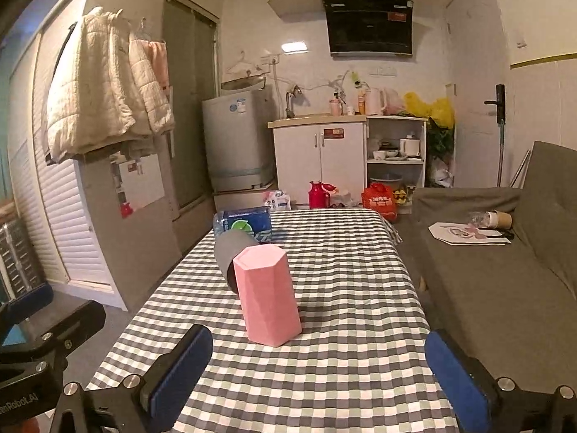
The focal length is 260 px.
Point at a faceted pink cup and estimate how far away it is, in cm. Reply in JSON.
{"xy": [263, 279], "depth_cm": 23.0}
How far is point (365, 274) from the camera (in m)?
0.374
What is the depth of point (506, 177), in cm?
113.9
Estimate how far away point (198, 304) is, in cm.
32.8
